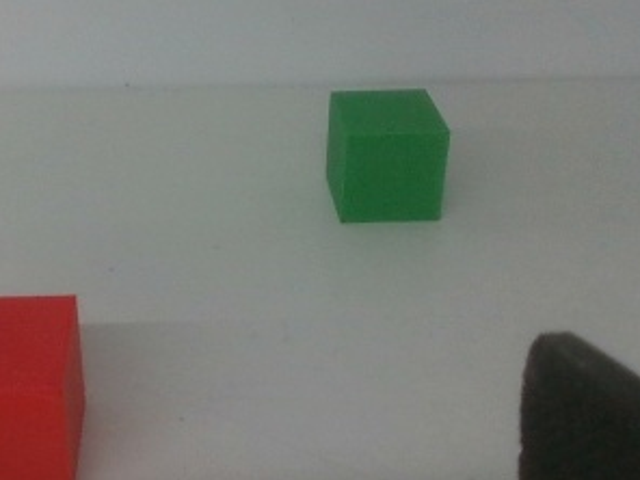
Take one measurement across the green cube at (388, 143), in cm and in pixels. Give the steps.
Real size: about 6.9 cm
Endpoints: (388, 91), (388, 221)
Size in pixels = 221 - 91 = 130 px
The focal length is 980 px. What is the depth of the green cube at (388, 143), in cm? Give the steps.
Depth = focal length * real size / size in pixels = 980 * 6.9 / 130 = 52.0 cm
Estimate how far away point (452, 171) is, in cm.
55.7
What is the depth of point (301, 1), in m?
0.637
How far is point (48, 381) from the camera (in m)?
0.323
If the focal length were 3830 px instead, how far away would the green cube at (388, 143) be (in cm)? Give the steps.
Depth = focal length * real size / size in pixels = 3830 * 6.9 / 130 = 203.3 cm
